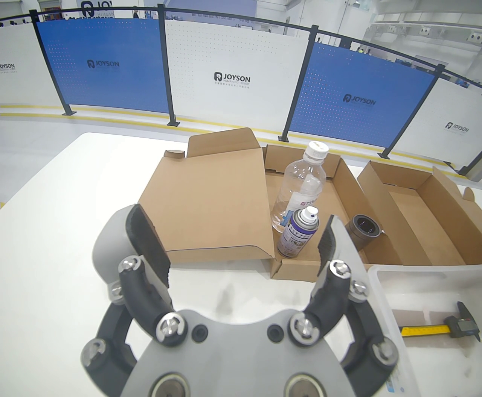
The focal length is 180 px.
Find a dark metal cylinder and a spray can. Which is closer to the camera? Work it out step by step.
Dark metal cylinder: pixel (362, 229), depth ≈ 32.3 cm
Spray can: pixel (303, 223), depth ≈ 26.5 cm
Compare the depths: 26.5 < 32.3
Answer: spray can
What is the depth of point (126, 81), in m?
2.008
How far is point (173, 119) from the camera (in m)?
2.277
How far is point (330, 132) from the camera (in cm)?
228.4
